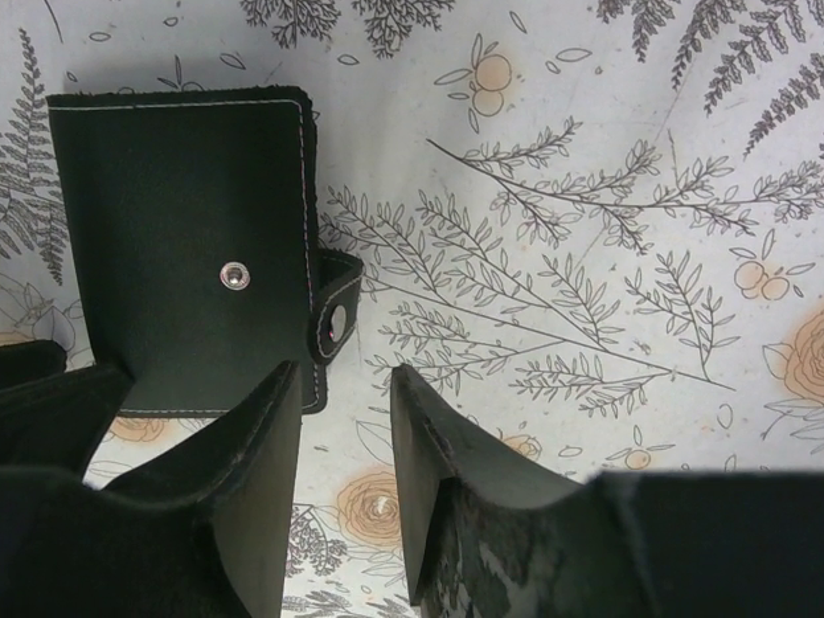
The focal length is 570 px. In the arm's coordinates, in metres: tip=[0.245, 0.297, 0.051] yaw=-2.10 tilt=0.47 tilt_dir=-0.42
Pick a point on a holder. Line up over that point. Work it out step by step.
Holder: pixel (180, 248)
Going straight down, the gripper lands at: (352, 325)
Gap right in the picture: about -0.050 m
Gap up in the picture: about 0.026 m
Picture right, in the arm's axes = (cos(yaw), sin(yaw)) = (cos(-2.10), sin(-2.10)) = (-0.505, -0.863)
Picture up, in the arm's axes = (-sin(yaw), cos(yaw)) = (0.863, -0.505)
Move = gap right * picture right + gap up * picture up = -0.050 * (-0.505, -0.863) + 0.026 * (0.863, -0.505) = (0.048, 0.030) m
Goal = tip + move = (0.245, 0.297) + (0.048, 0.030) = (0.293, 0.327) m
Length of the move = sqrt(0.048^2 + 0.030^2) = 0.057 m
Already lined up (within 0.02 m)? 0.057 >= 0.02, so no
